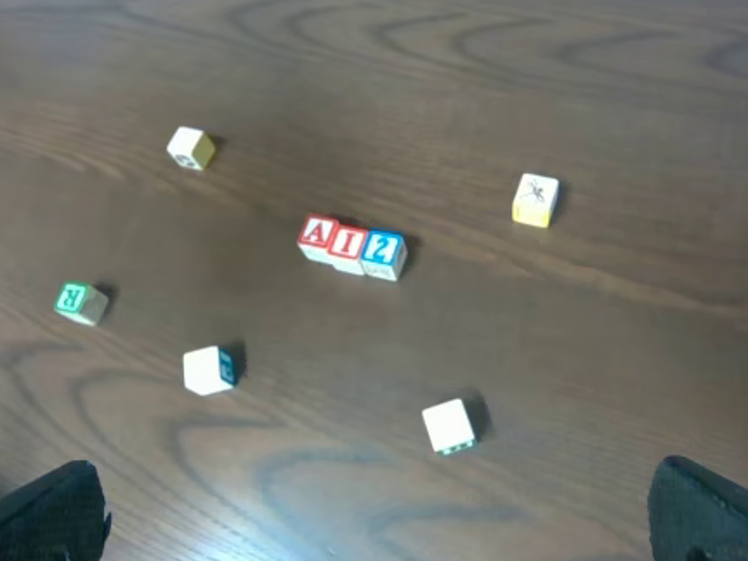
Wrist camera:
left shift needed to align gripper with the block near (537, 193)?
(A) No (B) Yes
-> A
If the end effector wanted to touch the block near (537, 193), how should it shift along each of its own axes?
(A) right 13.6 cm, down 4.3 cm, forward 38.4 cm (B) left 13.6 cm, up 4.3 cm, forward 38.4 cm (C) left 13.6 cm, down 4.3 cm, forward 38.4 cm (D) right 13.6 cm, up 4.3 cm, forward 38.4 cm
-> A
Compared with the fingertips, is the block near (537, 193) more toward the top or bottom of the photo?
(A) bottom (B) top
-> B
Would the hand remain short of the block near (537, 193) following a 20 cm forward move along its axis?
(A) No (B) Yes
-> B
